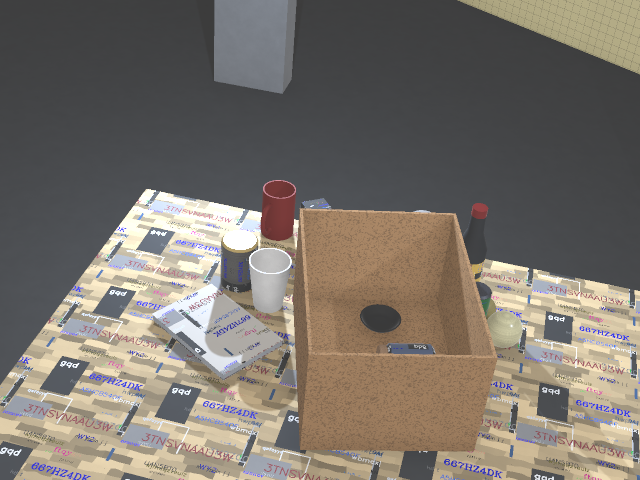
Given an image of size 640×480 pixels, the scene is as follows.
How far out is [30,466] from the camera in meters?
1.55

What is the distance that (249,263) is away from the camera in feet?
6.05

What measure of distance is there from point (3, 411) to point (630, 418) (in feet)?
3.64

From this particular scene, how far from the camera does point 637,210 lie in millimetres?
3641

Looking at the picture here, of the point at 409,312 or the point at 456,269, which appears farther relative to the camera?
the point at 409,312

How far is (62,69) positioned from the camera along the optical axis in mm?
4208

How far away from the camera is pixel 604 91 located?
14.554ft

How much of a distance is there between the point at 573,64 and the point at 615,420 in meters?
3.22

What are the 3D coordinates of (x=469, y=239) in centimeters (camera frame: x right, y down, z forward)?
(29.1, -0.1, 186.6)

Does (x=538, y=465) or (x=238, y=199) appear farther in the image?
(x=238, y=199)

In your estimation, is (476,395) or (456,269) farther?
(456,269)

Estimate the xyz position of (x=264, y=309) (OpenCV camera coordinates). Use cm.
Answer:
(-11.0, 13.7, 189.1)

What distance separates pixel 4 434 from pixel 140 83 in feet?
9.06

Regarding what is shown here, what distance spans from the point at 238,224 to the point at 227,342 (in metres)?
0.40

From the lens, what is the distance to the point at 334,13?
193.91 inches

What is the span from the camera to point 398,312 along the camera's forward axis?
1924 millimetres

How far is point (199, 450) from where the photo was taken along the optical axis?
1.60 meters
